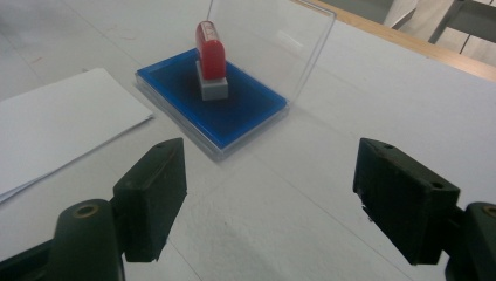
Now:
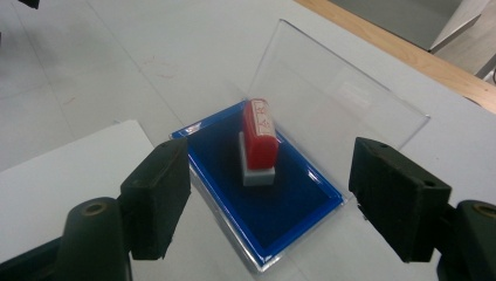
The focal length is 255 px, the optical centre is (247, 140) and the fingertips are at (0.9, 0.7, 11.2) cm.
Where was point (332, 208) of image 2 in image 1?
[278, 110]
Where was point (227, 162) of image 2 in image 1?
[188, 86]
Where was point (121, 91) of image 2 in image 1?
[86, 50]
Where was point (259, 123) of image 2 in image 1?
[207, 34]
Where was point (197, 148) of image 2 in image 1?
[160, 79]
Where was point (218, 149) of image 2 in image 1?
[179, 79]
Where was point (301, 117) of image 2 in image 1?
[250, 56]
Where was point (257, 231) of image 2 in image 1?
[217, 127]
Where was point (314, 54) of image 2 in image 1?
out of view
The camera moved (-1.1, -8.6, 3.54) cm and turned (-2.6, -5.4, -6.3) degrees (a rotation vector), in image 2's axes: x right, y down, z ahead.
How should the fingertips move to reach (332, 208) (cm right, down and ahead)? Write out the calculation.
Match in image 1: (278, 110)
Lens distortion: small
With the camera's turn undone = (278, 110) rotated by (2.6, 5.4, 6.3) degrees = (307, 103)
Parallax in y = 103 - 208 = -105 px
Pixels from centre = 103 - 140 = -37 px
Depth = (focal length · move down - pixels from centre · move ahead) / parallax = (255 · (-8.6) - (-37) · 3.54) / (-105) = (-2193 - (-130.98)) / (-105) = -2062.02 / (-105) = 19.6 cm
Right of the camera = (x - centre x) · depth / focal length = (332 - 247) · 19.6 / 255 = 6.5 cm
Down from the camera = (y - centre y) · depth / focal length = (208 - 140) · 19.6 / 255 = 5.2 cm
From the fingertips = (right, down, depth) - fingertips = (6.5, 5.2, 19.6) - (0.9, 0.7, 11.2) = (5.6, 4.5, 8.4) cm
Is that point where the fingertips would close? no
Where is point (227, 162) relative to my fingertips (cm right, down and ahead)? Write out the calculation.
Match in image 1: (188, 86)
Lens distortion: small
With the camera's turn undone = (188, 86) rotated by (2.6, 5.4, 6.3) degrees = (219, 70)
Parallax in y = 70 - 162 = -92 px
Pixels from centre = 70 - 140 = -70 px
Depth = (focal length · move down - pixels from centre · move ahead) / parallax = (255 · (-8.6) - (-70) · 3.54) / (-92) = (-2193 - (-247.8)) / (-92) = -1945.2 / (-92) = 21.1 cm
Right of the camera = (x - centre x) · depth / focal length = (227 - 247) · 21.1 / 255 = -1.7 cm
Down from the camera = (y - centre y) · depth / focal length = (162 - 140) · 21.1 / 255 = 1.8 cm
From the fingertips = (right, down, depth) - fingertips = (-1.7, 1.8, 21.1) - (0.9, 0.7, 11.2) = (-2.6, 1.1, 9.9) cm
Is that point where the fingertips would close? no
